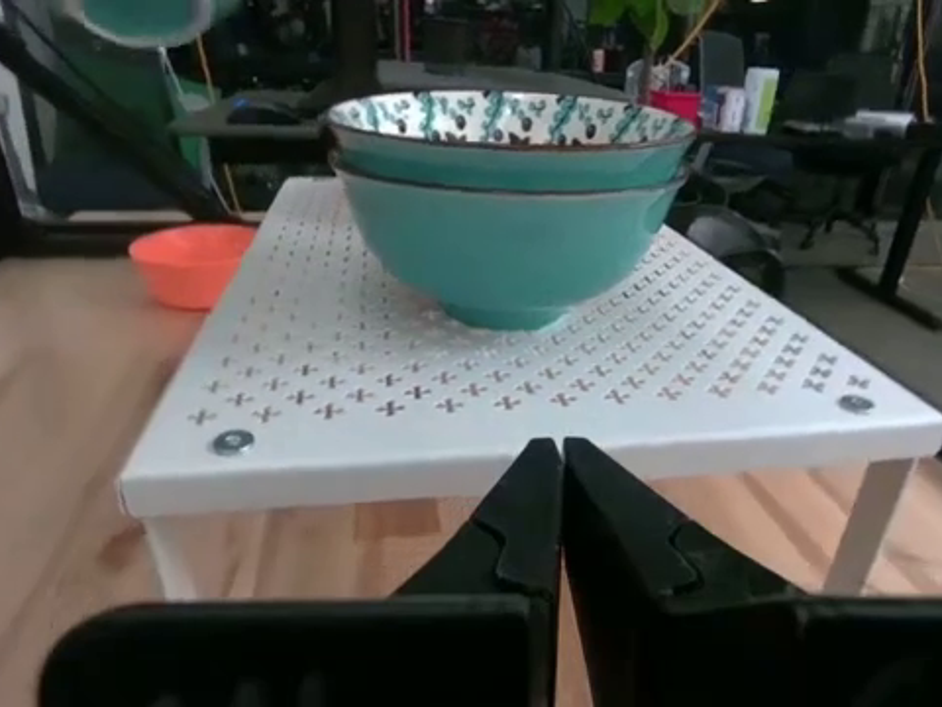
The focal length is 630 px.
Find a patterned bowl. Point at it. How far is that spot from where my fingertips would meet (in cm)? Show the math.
Where the fingertips would meet: pixel (567, 462), depth ~ 10.9 cm
Patterned bowl: pixel (438, 148), depth ~ 16.0 cm
Ahead = object depth - fingertip depth = 16.0 - 10.9 = 5.1 cm
Right of the fingertips ~ -2.8 cm
Down from the fingertips ~ -7.1 cm
Distance = sqrt(ahead**2 + right**2 + down**2) = sqrt(5.1**2 + (-2.8)**2 + (-7.1)**2) = 9.2 cm
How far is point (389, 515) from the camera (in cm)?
33.7
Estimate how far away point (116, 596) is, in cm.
28.1
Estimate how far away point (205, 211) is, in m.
0.693
